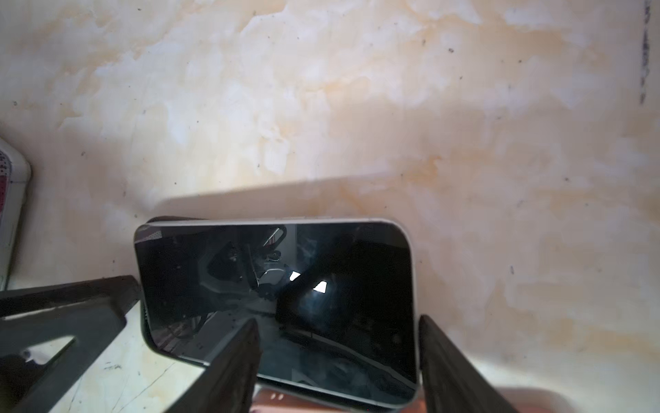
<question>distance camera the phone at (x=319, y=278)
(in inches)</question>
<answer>Approx. 3.9 inches.</answer>
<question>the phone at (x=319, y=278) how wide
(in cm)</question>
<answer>Approx. 7.6 centimeters.</answer>
